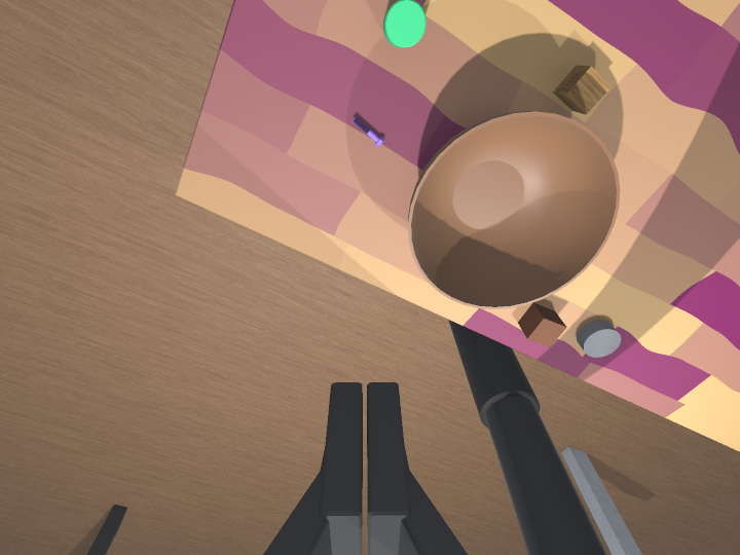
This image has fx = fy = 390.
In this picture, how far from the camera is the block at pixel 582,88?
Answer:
about 36.3 centimetres
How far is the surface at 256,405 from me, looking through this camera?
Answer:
about 178.0 centimetres
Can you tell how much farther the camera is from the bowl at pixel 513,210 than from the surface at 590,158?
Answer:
about 8.0 centimetres
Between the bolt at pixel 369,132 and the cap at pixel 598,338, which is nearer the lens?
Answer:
the bolt
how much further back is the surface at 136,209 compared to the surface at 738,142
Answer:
about 89.0 centimetres
